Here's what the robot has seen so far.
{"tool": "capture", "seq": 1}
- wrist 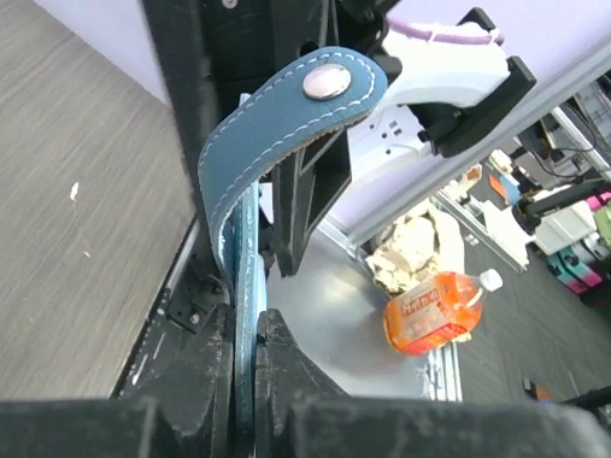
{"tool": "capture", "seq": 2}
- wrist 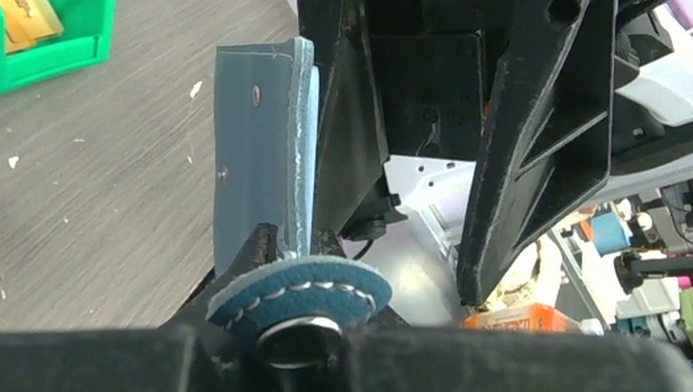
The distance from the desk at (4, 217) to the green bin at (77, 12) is nineteen centimetres.
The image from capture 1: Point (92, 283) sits fifty-seven centimetres from the camera.
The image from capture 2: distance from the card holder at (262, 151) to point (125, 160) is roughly forty-one centimetres
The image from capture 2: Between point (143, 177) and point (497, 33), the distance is forty-two centimetres.
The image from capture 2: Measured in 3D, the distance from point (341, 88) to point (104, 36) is thirty-eight centimetres.
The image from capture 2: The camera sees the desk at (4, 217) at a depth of forty-two centimetres.
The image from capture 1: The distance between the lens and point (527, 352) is three hundred forty-three centimetres.
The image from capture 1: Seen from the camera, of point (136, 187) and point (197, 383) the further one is point (136, 187).
